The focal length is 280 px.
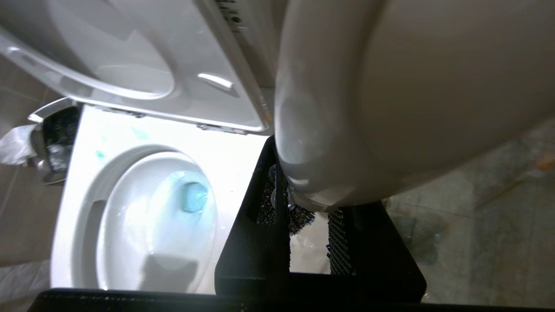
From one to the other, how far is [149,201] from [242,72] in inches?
18.67

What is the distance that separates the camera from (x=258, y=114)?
0.412 m

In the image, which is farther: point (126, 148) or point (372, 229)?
point (126, 148)

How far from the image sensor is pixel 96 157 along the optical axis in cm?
55.1

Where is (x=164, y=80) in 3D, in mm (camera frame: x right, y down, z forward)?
(-163, -108, 400)

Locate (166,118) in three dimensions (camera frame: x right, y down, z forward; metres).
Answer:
(-0.215, -0.073, 0.535)

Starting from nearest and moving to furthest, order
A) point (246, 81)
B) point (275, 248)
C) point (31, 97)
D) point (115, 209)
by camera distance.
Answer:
point (275, 248), point (246, 81), point (115, 209), point (31, 97)

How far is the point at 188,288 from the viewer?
0.592 m

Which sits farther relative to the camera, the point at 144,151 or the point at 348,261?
the point at 144,151

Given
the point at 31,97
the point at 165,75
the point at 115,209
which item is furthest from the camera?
the point at 31,97

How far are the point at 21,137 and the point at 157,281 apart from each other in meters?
0.517

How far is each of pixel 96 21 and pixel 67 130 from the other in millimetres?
617

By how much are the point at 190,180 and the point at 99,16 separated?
436 millimetres

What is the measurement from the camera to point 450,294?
757mm

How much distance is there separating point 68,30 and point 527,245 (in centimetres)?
111.7

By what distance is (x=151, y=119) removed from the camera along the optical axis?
1.801ft

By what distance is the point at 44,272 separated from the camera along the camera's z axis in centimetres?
74.7

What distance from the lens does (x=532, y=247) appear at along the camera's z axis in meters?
0.752

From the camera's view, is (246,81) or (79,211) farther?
(79,211)

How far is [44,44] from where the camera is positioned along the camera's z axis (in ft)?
1.230

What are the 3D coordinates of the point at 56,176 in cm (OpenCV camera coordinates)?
(-56.8, 5.3, 70.3)

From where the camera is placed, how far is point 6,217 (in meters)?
0.742

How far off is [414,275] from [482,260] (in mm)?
913
